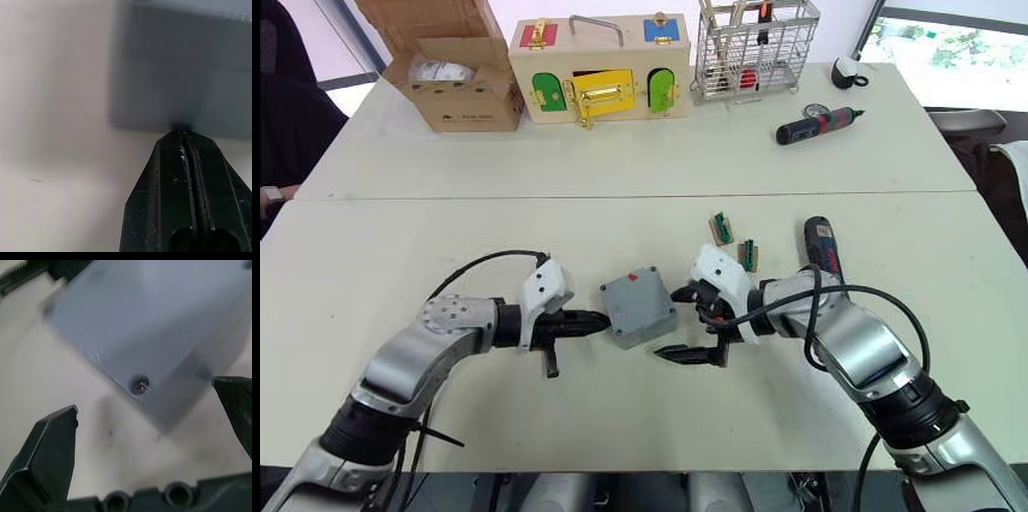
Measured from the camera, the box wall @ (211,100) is 72 mm away.
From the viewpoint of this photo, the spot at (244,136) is 94 mm away.
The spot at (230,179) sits 67 mm from the camera.
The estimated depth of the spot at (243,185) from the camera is 66 mm.
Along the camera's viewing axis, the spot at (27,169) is 86 mm out.
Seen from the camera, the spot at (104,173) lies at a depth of 87 mm.
